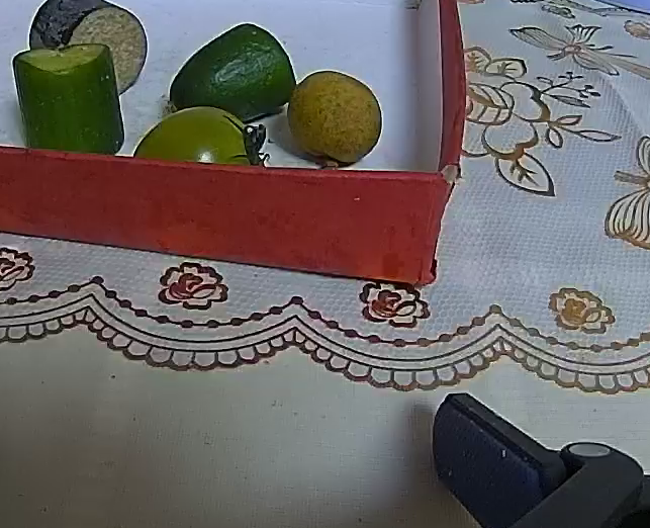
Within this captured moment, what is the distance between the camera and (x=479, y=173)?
0.240 m

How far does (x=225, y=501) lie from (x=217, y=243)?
0.232 ft

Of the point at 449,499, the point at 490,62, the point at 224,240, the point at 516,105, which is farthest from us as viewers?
the point at 490,62

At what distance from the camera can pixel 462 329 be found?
18.6cm

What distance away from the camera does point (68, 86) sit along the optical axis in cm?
20.8

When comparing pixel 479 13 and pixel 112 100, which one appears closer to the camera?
pixel 112 100

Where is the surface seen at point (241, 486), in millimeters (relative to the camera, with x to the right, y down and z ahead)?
(-16, 45, 147)

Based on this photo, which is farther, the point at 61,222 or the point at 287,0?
the point at 287,0

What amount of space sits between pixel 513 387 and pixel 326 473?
5.0 centimetres

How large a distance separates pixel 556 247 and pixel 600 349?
1.59 inches

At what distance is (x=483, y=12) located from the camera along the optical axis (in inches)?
13.83

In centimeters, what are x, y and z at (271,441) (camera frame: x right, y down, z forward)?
(-1.1, 3.7, 15.7)

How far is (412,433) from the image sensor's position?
0.528 feet

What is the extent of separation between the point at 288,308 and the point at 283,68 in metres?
0.088

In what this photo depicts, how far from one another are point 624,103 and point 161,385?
21.8 cm

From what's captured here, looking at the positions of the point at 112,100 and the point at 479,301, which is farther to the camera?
the point at 112,100

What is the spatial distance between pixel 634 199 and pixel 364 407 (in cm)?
12.6

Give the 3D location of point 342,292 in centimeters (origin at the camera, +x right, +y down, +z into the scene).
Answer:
(0.4, 0.7, 19.4)

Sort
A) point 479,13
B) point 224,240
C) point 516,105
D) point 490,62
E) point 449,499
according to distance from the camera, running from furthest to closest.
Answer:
1. point 479,13
2. point 490,62
3. point 516,105
4. point 224,240
5. point 449,499

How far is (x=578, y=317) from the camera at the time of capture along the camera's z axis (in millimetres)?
192

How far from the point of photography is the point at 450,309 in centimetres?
19.2

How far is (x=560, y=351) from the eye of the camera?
0.182 m

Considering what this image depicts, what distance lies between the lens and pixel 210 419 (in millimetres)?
160
